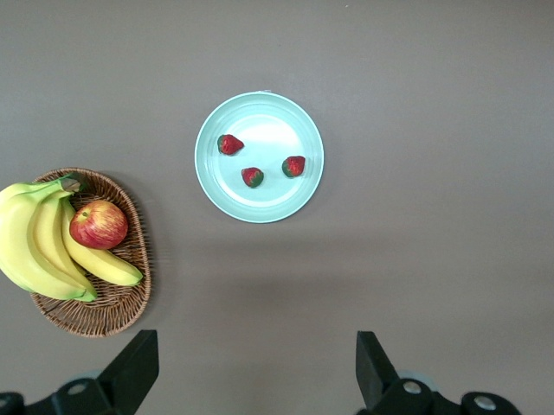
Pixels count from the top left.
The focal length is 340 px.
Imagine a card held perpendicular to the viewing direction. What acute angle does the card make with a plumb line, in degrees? Approx. 83 degrees
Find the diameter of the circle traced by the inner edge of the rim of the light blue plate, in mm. Approx. 187 mm
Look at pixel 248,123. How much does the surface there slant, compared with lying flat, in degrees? Approx. 3 degrees
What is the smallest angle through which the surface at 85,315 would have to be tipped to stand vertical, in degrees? Approx. 59 degrees
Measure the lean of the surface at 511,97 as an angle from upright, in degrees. Approx. 90 degrees
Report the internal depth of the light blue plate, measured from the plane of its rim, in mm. Approx. 16 mm
